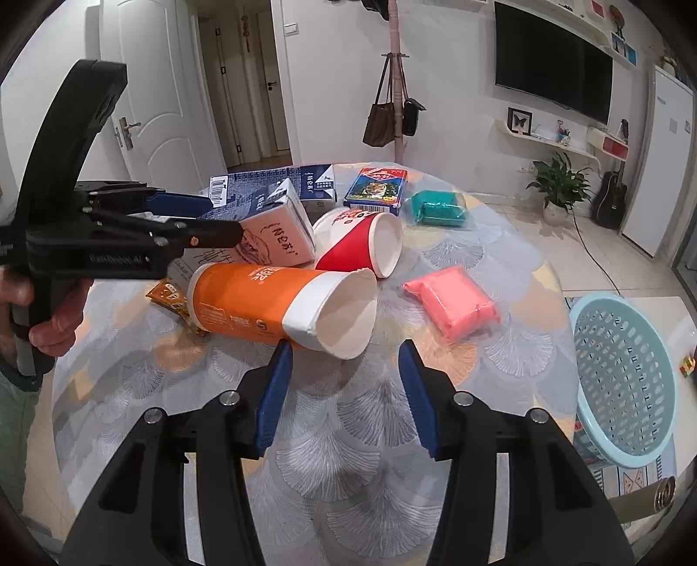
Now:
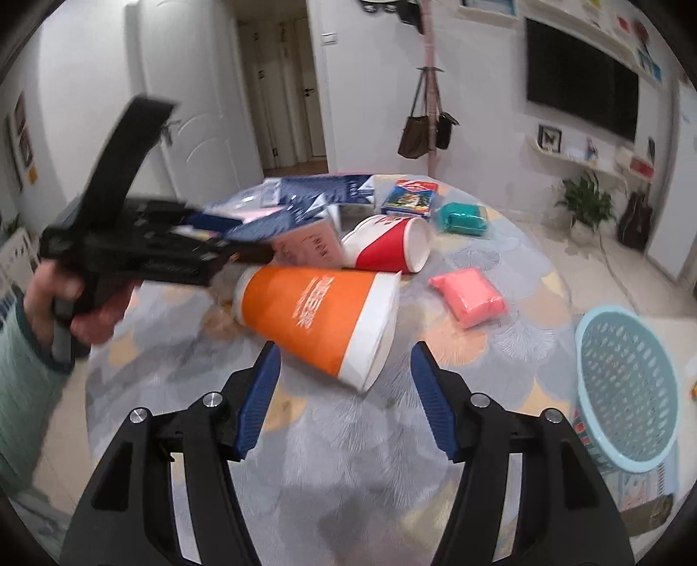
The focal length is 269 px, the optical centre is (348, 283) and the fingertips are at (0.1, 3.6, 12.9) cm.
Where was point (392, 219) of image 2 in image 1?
[354, 216]
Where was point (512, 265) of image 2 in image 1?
[499, 259]
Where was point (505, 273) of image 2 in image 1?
[491, 270]
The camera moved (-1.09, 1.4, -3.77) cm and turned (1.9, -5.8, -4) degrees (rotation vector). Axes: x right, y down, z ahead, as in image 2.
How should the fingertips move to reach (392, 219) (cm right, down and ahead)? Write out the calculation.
In image 1: (354, 216)
Lens distortion: small
With the camera's turn undone = (354, 216) rotated by (-1.9, 5.8, 4) degrees = (386, 226)
Disparity in y = 226 − 219 = 7 px, too small to triangulate
Depth by eye ≈ 25.2 cm
Right of the camera = (x − centre x) × depth / focal length = (392 − 348) × 25.2 / 269 = 4.1 cm
Down from the camera = (y − centre y) × depth / focal length = (219 − 283) × 25.2 / 269 = -6.0 cm
Offset = (right, down, depth) − fingertips = (4.1, -6.0, 25.2) − (0.1, 3.6, 12.9) = (4.0, -9.6, 12.3) cm
Would the fingertips close on that exact spot? no
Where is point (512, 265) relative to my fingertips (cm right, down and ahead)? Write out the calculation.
In image 1: (499, 259)
Lens distortion: too large to triangulate
Depth by eye ≈ 23.6 cm
Right of the camera ≈ 16.7 cm
Down from the camera ≈ -1.8 cm
Offset = (right, down, depth) − fingertips = (16.7, -1.8, 23.6) − (0.1, 3.6, 12.9) = (16.6, -5.4, 10.7) cm
Would the fingertips close on that exact spot? no
